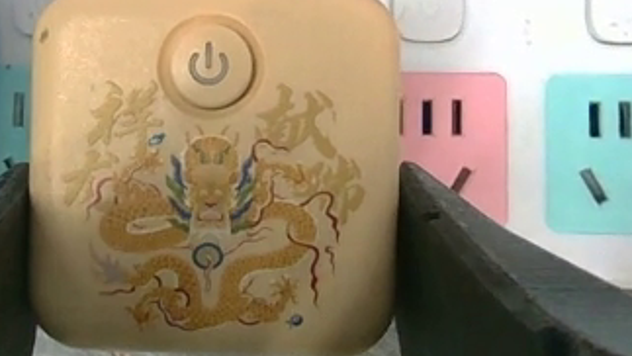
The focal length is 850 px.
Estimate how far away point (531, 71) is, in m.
0.181
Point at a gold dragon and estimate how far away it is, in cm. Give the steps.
Position in the image: (220, 214)
Opposite edges: (84, 206), (352, 210)
Size in the image = √((352 - 84)² + (210 - 206)²) = 268 px
Physical size ≈ 3.9 cm
Distance = focal length × physical size / size in the image = 850 × 3.9 / 268 = 12.4 cm
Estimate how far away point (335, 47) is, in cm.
12.6
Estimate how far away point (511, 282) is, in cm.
9.1
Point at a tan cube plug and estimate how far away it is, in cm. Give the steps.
Position in the image: (214, 149)
Opposite edges: (31, 167), (395, 173)
Size in the image = √((395 - 31)² + (173 - 167)²) = 364 px
Physical size ≈ 5.4 cm
Distance = focal length × physical size / size in the image = 850 × 5.4 / 364 = 12.6 cm
